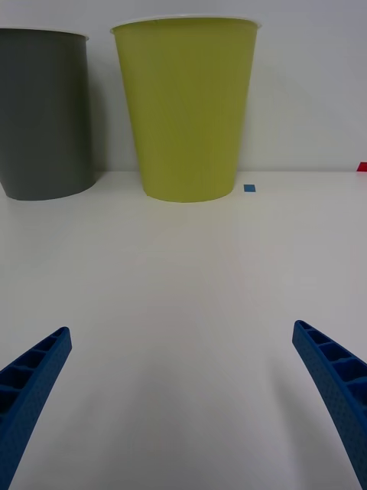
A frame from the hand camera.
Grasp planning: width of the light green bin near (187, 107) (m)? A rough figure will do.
Best guess: 0.17 m.
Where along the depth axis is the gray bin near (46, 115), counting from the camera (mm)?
Looks like 437 mm.
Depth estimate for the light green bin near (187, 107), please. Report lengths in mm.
Roughly 389 mm.
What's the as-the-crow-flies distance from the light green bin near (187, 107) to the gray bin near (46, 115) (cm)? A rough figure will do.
Around 21 cm, point to point.
